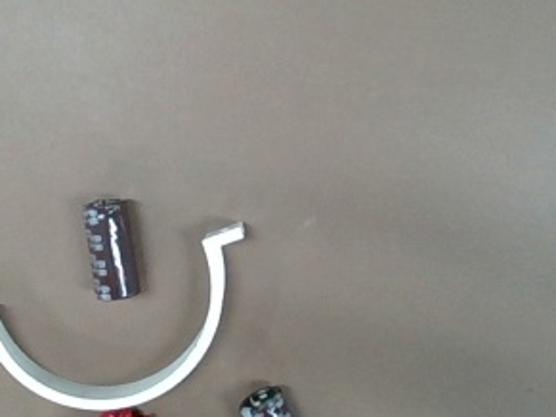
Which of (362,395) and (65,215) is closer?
(65,215)

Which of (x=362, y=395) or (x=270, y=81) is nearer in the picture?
(x=270, y=81)

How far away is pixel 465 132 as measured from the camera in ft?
1.601

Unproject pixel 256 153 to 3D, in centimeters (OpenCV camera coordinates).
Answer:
(-1.5, -3.5, 48.1)

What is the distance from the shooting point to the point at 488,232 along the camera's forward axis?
1.634 ft

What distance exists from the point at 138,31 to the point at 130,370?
8.85 inches

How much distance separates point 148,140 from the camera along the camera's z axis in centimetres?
47.5

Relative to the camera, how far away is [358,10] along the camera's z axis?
0.472m

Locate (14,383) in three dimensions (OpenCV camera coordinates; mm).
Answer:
(-181, 120, 491)

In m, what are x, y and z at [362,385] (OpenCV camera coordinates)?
(0.055, 0.118, 0.507)

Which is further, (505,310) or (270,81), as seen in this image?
(505,310)

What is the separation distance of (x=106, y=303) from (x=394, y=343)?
0.194 meters

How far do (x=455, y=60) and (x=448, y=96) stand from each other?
0.023m

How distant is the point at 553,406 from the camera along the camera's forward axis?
0.518 meters

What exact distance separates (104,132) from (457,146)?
227 mm

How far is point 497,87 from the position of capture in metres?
0.485

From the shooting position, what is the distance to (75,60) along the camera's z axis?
464mm

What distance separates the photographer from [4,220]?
47.5 centimetres

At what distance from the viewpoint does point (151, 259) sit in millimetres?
486

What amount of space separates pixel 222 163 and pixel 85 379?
175 millimetres

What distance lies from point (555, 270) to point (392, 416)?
14.3 centimetres
